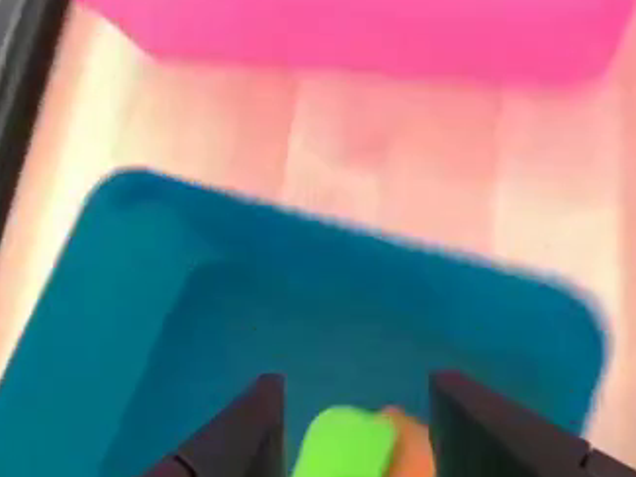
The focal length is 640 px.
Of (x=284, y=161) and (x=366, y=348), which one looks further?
(x=284, y=161)

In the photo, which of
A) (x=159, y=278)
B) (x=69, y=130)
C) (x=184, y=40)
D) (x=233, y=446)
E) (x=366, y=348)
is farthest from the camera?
(x=69, y=130)

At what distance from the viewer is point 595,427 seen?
0.217 m

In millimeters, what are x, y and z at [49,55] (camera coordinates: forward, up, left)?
(368, 106, 156)

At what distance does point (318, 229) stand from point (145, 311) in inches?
4.04

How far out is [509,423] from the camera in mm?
82

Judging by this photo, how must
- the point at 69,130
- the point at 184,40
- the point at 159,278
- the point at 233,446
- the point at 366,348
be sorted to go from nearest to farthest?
the point at 233,446, the point at 366,348, the point at 159,278, the point at 184,40, the point at 69,130

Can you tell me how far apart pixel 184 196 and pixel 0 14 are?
1883 millimetres

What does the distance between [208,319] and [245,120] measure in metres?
0.100

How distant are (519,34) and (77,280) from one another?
188mm

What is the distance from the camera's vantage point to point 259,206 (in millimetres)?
211

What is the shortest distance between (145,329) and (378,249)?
4.83 inches

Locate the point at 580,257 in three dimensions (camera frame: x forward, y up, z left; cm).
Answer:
(24.0, -0.7, -9.7)

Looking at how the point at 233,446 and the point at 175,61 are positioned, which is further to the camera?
the point at 175,61

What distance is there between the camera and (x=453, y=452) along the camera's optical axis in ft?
0.301

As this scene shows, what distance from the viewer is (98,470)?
0.260 m

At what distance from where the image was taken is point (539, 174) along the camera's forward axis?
0.843 feet

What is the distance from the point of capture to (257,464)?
0.073 meters

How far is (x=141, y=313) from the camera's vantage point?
26.8cm

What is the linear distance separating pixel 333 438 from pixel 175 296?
0.337 feet

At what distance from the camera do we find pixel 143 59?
34.6 cm

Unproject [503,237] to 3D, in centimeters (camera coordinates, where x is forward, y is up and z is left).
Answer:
(25.2, 0.0, -7.3)

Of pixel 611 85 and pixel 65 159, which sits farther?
pixel 65 159
